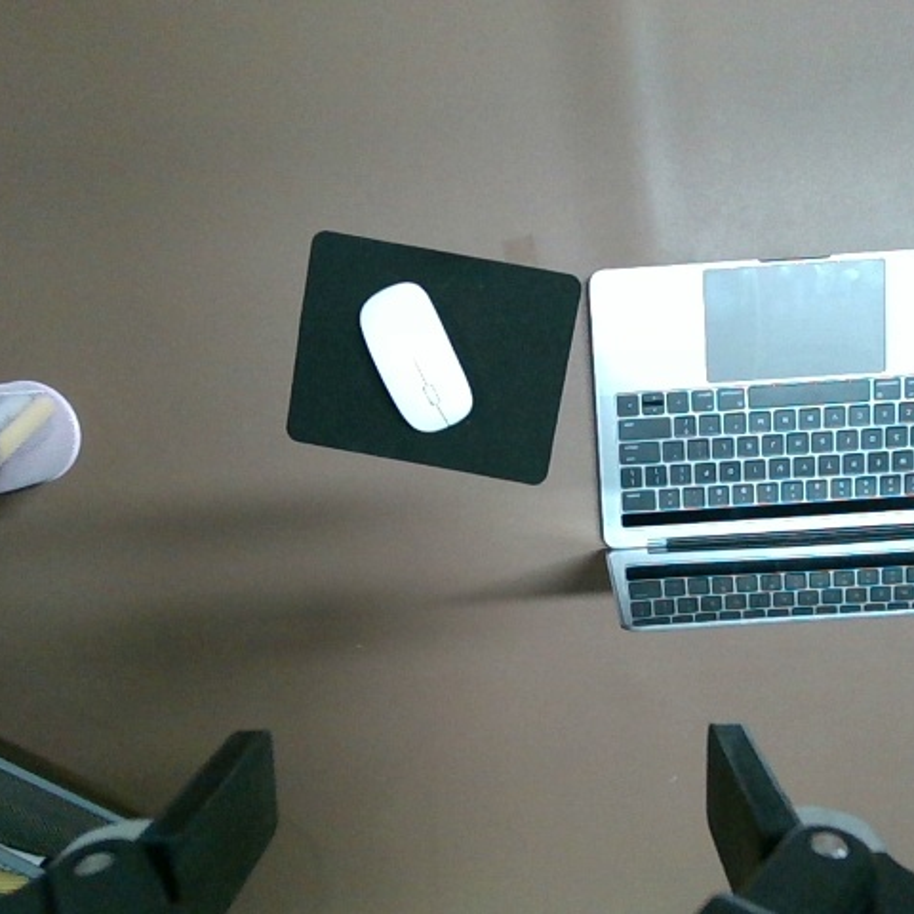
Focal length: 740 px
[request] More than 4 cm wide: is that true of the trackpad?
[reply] yes
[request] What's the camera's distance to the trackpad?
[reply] around 54.4 cm
